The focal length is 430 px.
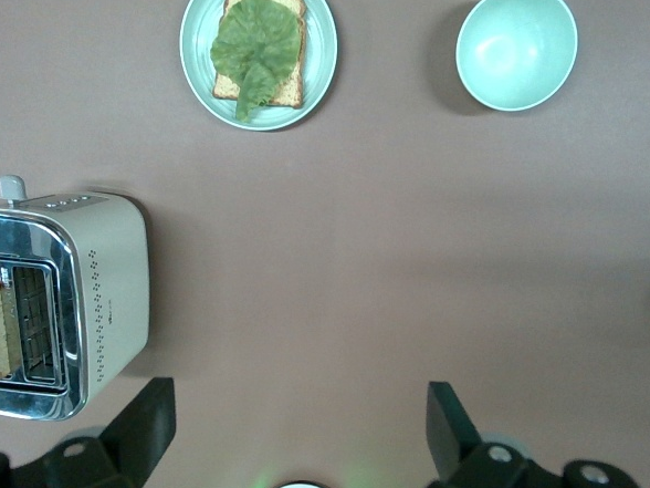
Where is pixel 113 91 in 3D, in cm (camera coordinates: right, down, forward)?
(-28.8, -20.8, 58.1)

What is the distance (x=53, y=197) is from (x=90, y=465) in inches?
21.21

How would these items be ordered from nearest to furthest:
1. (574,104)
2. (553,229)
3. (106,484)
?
1. (106,484)
2. (574,104)
3. (553,229)

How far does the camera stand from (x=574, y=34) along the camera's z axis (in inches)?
18.59

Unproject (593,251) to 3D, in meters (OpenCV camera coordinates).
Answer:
(0.371, 0.011, 0.585)

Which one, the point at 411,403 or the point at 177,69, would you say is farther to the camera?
the point at 411,403

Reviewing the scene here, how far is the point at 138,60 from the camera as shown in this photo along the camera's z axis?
56.9cm

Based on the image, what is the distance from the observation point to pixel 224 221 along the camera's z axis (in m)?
0.614

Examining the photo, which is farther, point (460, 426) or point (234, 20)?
point (234, 20)

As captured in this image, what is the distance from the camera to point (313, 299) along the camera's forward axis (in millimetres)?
632

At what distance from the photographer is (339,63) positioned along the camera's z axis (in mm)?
552

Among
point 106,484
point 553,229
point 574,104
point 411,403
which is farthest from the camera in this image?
point 411,403

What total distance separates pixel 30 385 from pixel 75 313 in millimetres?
119

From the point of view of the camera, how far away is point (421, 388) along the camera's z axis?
65.5cm

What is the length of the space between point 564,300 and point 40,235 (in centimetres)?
66.5

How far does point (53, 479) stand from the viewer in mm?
96

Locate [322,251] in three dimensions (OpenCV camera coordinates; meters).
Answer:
(-0.004, 0.011, 0.614)

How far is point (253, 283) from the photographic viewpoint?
0.634 metres

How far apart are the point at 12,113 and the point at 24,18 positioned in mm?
127

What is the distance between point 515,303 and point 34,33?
757 millimetres

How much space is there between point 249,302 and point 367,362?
200mm

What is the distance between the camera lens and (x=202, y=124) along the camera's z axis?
22.97 inches

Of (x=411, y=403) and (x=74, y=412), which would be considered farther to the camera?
(x=411, y=403)
